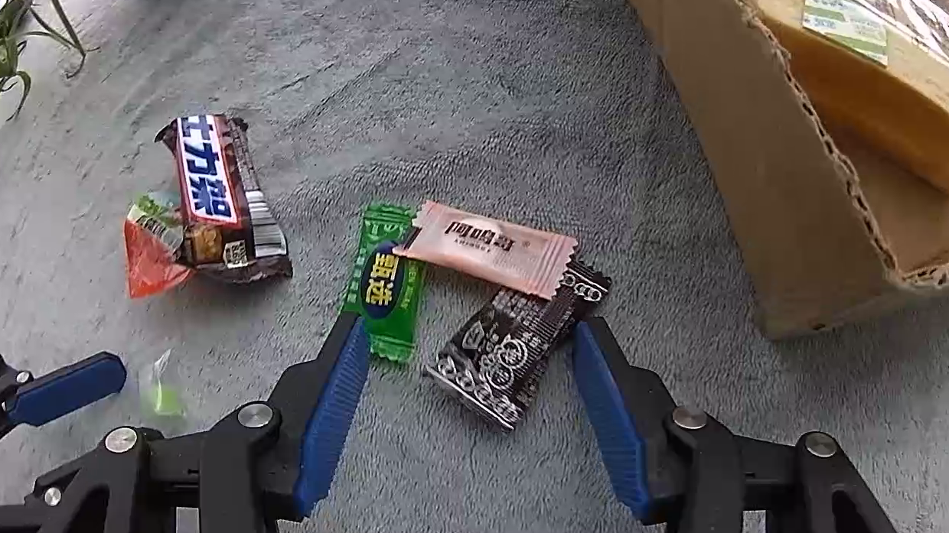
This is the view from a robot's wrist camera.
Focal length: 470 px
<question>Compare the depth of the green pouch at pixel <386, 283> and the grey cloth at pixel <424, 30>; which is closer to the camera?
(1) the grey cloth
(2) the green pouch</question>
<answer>(2)</answer>
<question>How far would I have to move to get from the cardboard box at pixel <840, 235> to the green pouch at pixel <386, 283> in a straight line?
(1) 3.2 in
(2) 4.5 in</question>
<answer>(2)</answer>
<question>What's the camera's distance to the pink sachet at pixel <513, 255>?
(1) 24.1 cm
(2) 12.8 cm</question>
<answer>(2)</answer>
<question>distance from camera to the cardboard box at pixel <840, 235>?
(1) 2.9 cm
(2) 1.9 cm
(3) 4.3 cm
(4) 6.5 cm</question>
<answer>(4)</answer>
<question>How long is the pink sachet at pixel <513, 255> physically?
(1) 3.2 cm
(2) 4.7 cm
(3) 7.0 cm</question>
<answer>(2)</answer>
